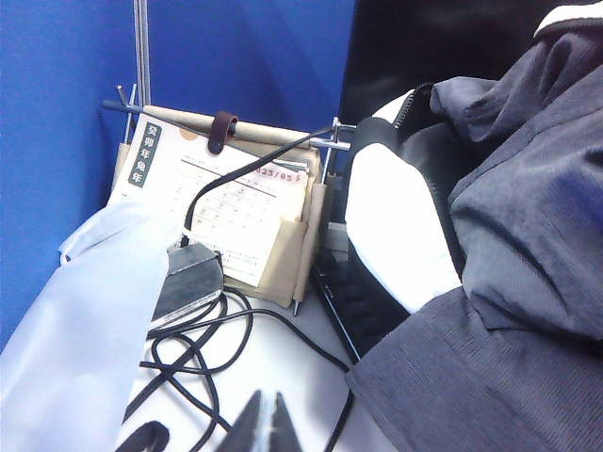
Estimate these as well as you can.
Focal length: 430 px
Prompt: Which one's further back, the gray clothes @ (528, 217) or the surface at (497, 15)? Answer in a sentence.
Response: The surface at (497, 15) is more distant.

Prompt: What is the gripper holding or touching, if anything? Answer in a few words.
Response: Nothing that can be seen.

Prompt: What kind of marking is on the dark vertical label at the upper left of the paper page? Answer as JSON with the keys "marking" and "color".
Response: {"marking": "Chinese characters", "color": "white"}

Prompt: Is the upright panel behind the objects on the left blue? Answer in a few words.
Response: Yes, it is blue.

